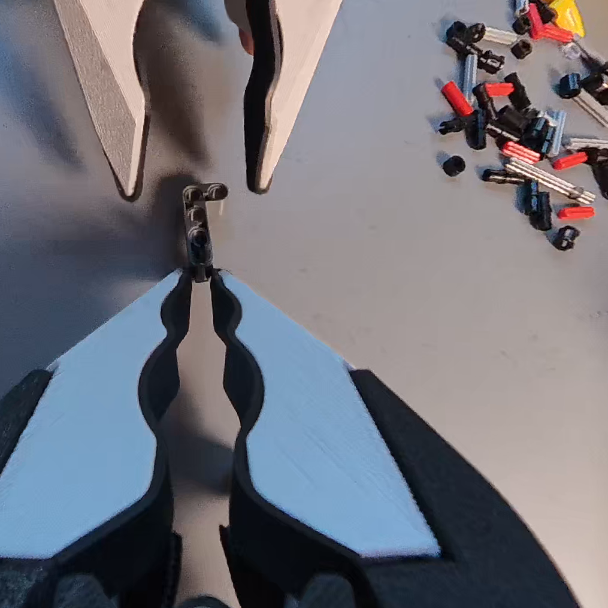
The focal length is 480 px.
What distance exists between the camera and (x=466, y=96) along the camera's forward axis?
22.3 cm

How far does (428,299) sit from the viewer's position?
194 millimetres

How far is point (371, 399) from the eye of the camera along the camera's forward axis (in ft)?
0.301

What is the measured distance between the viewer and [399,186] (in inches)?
7.91

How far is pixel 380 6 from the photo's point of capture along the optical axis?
0.219 m

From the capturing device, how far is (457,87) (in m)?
0.227

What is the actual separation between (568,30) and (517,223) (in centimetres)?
10.7

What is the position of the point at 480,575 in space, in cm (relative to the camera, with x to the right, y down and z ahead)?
(2.1, 3.5, 6.6)

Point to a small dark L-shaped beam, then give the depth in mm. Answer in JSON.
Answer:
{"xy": [199, 221], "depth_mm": 151}

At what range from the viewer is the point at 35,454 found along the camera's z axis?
0.069 metres

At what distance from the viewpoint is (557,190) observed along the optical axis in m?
0.234

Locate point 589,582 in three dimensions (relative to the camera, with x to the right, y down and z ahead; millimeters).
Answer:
(99, 102, 194)
